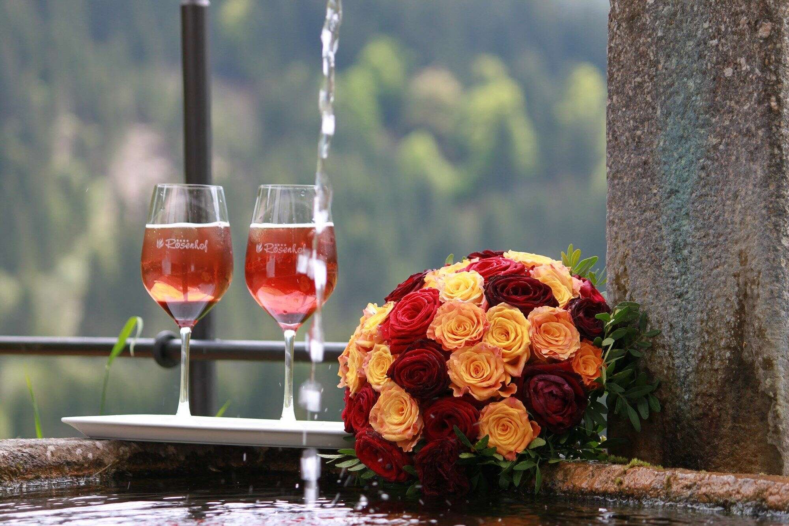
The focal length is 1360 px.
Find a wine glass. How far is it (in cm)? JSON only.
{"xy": [287, 263], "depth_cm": 118.5}
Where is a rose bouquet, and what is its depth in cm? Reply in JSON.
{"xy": [489, 372], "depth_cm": 103.1}
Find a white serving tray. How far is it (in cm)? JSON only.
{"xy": [212, 431], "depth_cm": 109.7}
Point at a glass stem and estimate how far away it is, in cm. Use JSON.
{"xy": [184, 373], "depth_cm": 121.3}
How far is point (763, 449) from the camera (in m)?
0.996
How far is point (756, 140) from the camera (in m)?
0.990
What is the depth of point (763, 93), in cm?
98.8
